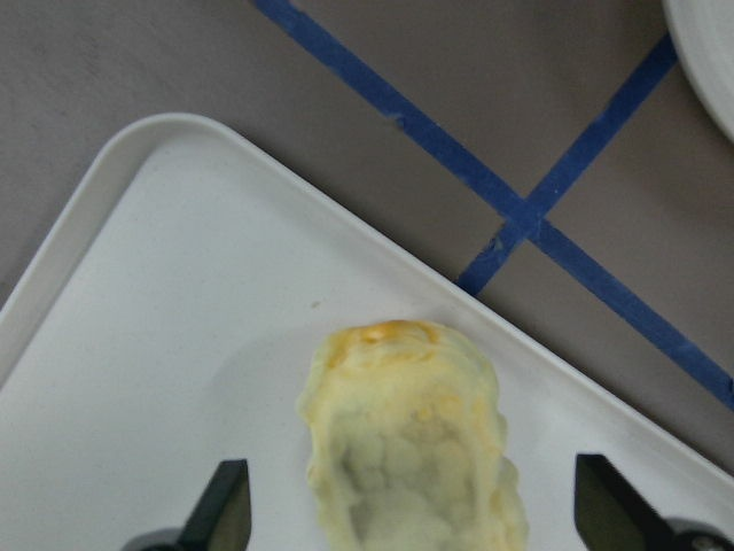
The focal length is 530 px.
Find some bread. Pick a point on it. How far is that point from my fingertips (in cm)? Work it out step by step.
Where the fingertips would meet: at (408, 467), depth ≈ 16.0 cm
Bread: at (411, 473), depth ≈ 16.6 cm
Ahead = object depth - fingertip depth = 16.6 - 16.0 = 0.6 cm
Right of the fingertips ≈ 0.1 cm
Down from the fingertips ≈ 0.4 cm
Total distance = sqrt(ahead^2 + right^2 + down^2) = sqrt(0.6^2 + 0.1^2 + 0.4^2) = 0.7 cm
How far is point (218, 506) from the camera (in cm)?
11.9
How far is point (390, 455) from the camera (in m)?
0.167
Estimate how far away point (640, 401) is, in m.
0.207
